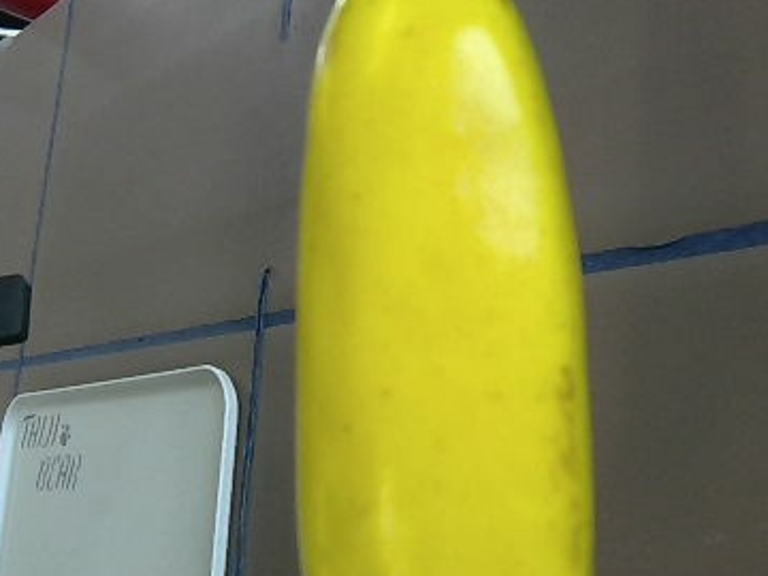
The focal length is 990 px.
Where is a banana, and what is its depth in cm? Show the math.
Pixel: (442, 355)
Endpoints: (299, 348), (585, 348)
Apparent size = 585 - 299 = 286 px
Real size ≈ 3.5 cm
Depth = focal length × real size / apparent size = 990 × 3.5 / 286 = 12.1 cm
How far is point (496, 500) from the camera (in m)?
0.111
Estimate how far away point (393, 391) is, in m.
0.114
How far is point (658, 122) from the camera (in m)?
0.450
